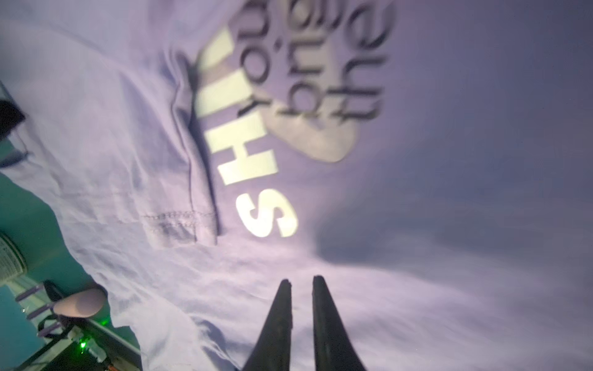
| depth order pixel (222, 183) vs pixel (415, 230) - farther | pixel (222, 183) |
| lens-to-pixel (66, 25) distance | 10.4 centimeters |
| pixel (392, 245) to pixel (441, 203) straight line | 2.5 centimeters |
